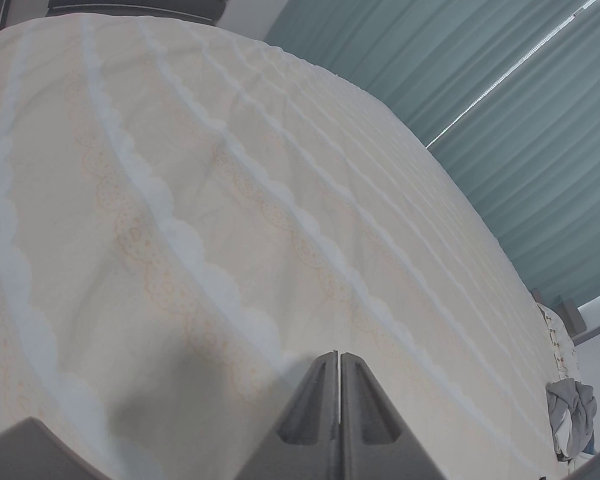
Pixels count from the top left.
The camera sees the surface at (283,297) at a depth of 119 mm.
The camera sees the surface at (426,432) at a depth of 107 mm.
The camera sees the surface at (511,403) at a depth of 173 mm.
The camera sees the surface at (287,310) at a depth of 116 mm.
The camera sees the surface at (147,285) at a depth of 87 mm.
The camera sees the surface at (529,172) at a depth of 893 mm.
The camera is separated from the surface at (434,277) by 225 mm.
